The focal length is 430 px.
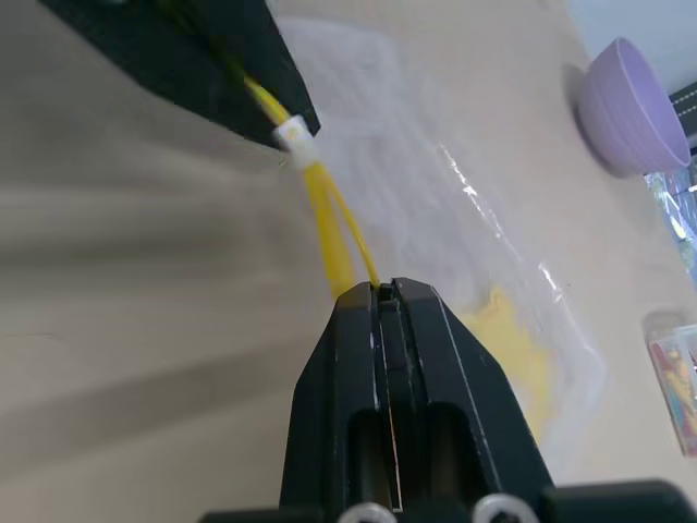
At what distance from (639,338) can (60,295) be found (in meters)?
0.38

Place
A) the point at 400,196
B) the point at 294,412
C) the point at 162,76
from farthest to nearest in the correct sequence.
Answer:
the point at 400,196 → the point at 162,76 → the point at 294,412

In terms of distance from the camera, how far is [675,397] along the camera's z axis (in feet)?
1.08

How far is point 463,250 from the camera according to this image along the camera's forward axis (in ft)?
0.69

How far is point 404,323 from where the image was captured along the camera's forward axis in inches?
2.99

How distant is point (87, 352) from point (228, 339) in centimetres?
3.7

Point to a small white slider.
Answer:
(293, 136)

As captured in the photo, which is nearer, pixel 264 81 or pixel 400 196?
pixel 264 81

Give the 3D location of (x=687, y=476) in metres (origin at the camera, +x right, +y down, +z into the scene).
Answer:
(0.247, 0.155, 0.301)

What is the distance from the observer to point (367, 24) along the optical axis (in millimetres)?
220

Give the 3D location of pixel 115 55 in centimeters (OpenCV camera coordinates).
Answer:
(-4.6, -4.1, 8.5)

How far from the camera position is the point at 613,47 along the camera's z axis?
0.40 m

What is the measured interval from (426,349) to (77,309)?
9.1 centimetres

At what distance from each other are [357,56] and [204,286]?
0.457 ft

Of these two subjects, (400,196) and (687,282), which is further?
(687,282)

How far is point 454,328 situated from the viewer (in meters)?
0.07

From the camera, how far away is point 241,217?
0.15m

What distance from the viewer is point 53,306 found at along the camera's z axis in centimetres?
10.5
